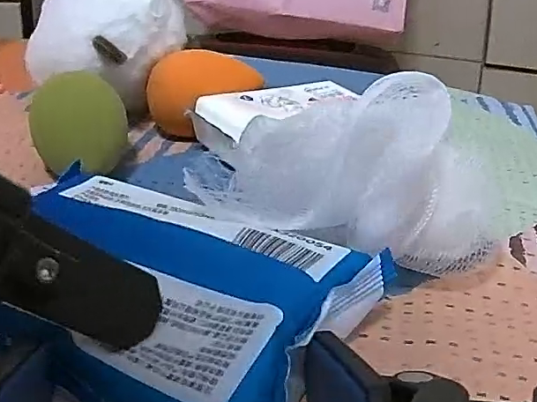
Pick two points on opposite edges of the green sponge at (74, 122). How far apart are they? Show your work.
Actual span ~ 4.0 cm
Endpoints: (29, 126), (126, 119)
Span in pixels = sqrt((126 - 29)**2 + (126 - 119)**2) = 97 px
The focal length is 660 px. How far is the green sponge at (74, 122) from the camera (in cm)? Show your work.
Depth = focal length * actual span / span in pixels = 660 * 4.0 / 97 = 27.2 cm
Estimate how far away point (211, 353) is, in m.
0.131
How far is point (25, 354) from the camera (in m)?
0.127
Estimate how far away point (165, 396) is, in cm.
13.1
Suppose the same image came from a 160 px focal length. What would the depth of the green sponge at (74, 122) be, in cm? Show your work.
Depth = focal length * actual span / span in pixels = 160 * 4.0 / 97 = 6.6 cm
